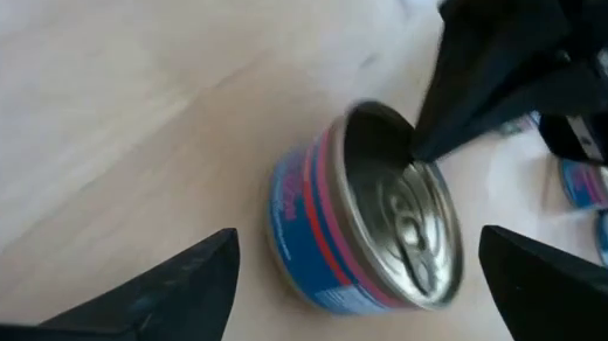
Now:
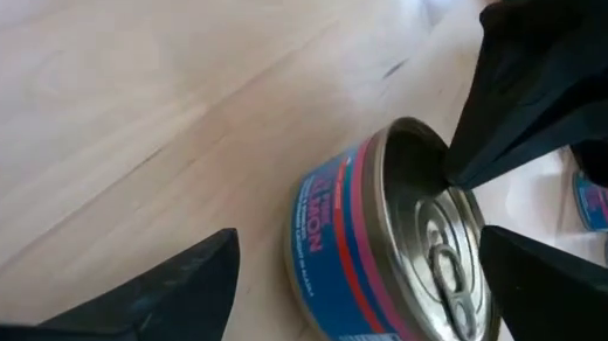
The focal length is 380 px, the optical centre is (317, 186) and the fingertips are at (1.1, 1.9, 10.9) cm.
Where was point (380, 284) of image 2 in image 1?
[346, 249]
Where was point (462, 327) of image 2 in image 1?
[424, 282]
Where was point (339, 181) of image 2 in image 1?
[307, 162]
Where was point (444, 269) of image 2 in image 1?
[407, 232]
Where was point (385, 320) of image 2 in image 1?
[352, 275]
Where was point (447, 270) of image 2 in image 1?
[409, 233]
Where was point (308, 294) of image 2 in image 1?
[286, 258]
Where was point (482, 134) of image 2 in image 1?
[438, 113]
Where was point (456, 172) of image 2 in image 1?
[418, 147]
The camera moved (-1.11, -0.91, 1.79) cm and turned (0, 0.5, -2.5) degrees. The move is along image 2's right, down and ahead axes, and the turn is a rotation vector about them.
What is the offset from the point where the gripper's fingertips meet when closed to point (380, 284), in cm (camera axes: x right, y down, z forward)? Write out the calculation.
Same point in image 1: (346, 249)
Lens distortion: small
Corrected for the turn = (346, 249) rotated by (0, -0.5, 2.5) degrees = (340, 250)
Parallax in x = 340 - 380 = -40 px
Pixels from centre = 340 - 317 = 23 px
Depth = (focal length · move right - pixels from centre · move ahead) / parallax = (380 · (-1.11) - 23 · 1.79) / (-40) = (-421.8 - 41.17) / (-40) = -462.97 / (-40) = 11.6 cm
Right of the camera = (x - centre x) · depth / focal length = (380 - 317) · 11.6 / 380 = 1.9 cm
Down from the camera = (y - centre y) · depth / focal length = (284 - 186) · 11.6 / 380 = 3.0 cm
From the fingertips = (right, down, depth) - fingertips = (1.9, 3.0, 11.6) - (1.1, 1.9, 10.9) = (0.8, 1.1, 0.7) cm
Between the fingers? maybe
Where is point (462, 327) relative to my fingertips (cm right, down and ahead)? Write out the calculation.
Same point in image 1: (424, 282)
Lens distortion: small
Corrected for the turn = (424, 282) rotated by (0, -0.5, 2.5) degrees = (416, 286)
Parallax in x = 416 - 462 = -46 px
Pixels from centre = 416 - 317 = 99 px
Depth = (focal length · move right - pixels from centre · move ahead) / parallax = (380 · (-1.11) - 99 · 1.79) / (-46) = (-421.8 - 177.21) / (-46) = -599.01 / (-46) = 13.0 cm
Right of the camera = (x - centre x) · depth / focal length = (462 - 317) · 13.0 / 380 = 5.0 cm
Down from the camera = (y - centre y) · depth / focal length = (327 - 186) · 13.0 / 380 = 4.8 cm
From the fingertips = (right, down, depth) - fingertips = (5.0, 4.8, 13.0) - (1.1, 1.9, 10.9) = (3.9, 2.9, 2.1) cm
Between the fingers? no
